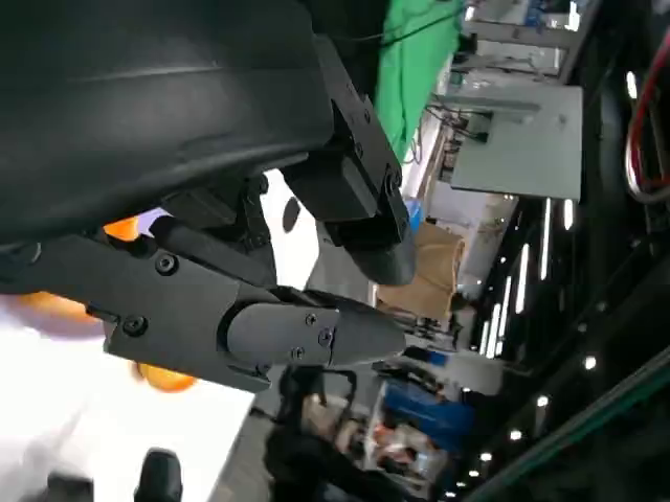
- the surface at (450, 416) range from camera: 16.3 ft
- z offset the surface at (411, 175) from the surface at (299, 275): 1.8 ft
- the surface at (601, 339) depth value: 11.8 ft
- the surface at (582, 429) camera range: 11.4 ft
- the surface at (299, 275) to the surface at (411, 175) dist: 2.3 ft
- the surface at (582, 429) to the surface at (620, 451) dist: 1.2 ft
